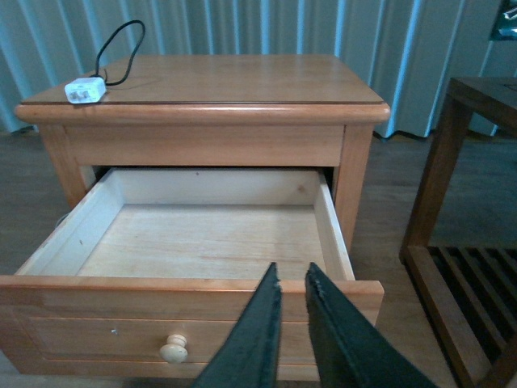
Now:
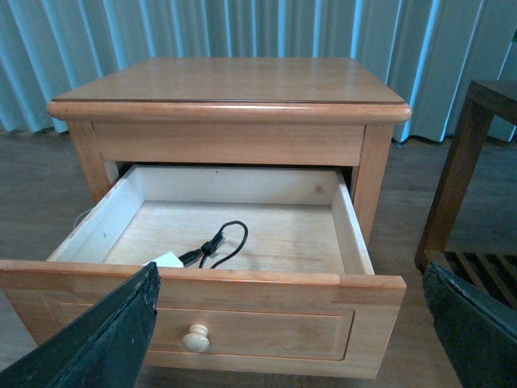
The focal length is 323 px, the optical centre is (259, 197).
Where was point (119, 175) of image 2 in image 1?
[96, 179]
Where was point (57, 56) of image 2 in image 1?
[34, 53]
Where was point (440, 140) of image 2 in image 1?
[425, 135]
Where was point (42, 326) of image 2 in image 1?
[13, 342]
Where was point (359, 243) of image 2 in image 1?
[340, 246]
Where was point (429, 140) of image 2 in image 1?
[413, 135]
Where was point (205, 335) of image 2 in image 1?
[183, 346]
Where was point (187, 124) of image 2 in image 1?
[164, 126]
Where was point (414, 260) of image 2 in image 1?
[398, 256]
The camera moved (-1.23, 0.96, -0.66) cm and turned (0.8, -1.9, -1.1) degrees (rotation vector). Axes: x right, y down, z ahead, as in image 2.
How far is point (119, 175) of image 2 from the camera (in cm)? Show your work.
Same point in image 1: (96, 179)
Lens distortion: small
With the camera's turn undone = (96, 179) rotated by (-0.8, 1.9, 1.1) degrees = (110, 181)
Shift in x = 110 - 119 = -9 px, too small to triangulate
Estimated depth ≈ 51.3 cm
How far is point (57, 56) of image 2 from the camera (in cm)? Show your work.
Same point in image 1: (34, 53)
Lens distortion: small
With the camera's turn undone = (34, 53) rotated by (-0.8, 1.9, 1.1) degrees = (54, 57)
Shift in x = 54 - 57 = -3 px, too small to triangulate
Estimated depth ≈ 145.6 cm
